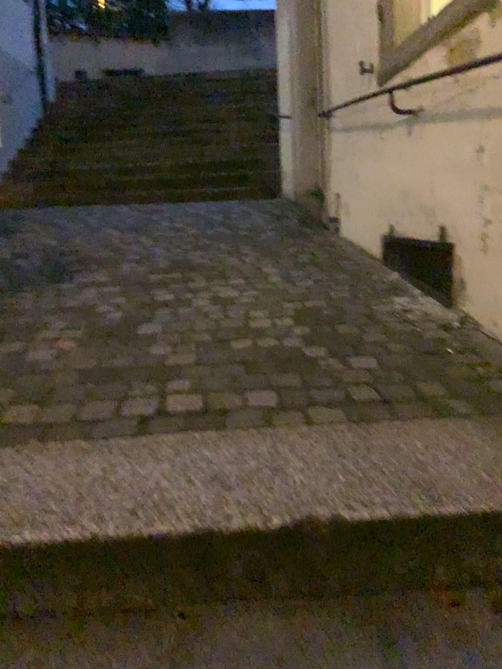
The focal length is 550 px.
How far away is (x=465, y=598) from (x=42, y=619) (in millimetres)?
762

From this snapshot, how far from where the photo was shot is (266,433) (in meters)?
1.31

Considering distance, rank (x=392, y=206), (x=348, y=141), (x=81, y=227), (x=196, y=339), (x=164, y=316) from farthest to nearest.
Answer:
(x=81, y=227) → (x=348, y=141) → (x=392, y=206) → (x=164, y=316) → (x=196, y=339)

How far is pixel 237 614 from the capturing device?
992 mm

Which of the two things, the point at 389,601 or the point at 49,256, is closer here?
the point at 389,601

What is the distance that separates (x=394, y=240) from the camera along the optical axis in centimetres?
261

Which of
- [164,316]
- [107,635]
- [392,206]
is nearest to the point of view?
[107,635]

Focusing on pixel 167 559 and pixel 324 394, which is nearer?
pixel 167 559

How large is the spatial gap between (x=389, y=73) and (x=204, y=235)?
176cm

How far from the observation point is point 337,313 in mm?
2150

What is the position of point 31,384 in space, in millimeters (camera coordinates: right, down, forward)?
(-643, 168, 1632)

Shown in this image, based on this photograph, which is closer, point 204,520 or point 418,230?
point 204,520

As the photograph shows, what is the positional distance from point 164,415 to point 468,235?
1217mm

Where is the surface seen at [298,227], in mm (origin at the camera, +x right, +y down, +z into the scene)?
(365, -757, 4203)

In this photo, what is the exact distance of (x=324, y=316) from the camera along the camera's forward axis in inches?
83.6

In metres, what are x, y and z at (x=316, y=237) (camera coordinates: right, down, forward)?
(0.45, -0.61, 3.79)

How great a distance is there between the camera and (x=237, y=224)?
4.34 metres

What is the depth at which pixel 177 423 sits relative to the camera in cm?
137

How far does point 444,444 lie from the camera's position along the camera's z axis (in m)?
1.22

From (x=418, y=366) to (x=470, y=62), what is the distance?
0.95 metres

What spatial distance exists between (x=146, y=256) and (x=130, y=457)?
2.26m

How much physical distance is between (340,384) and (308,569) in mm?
615

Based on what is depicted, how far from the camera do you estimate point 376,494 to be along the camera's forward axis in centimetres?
103
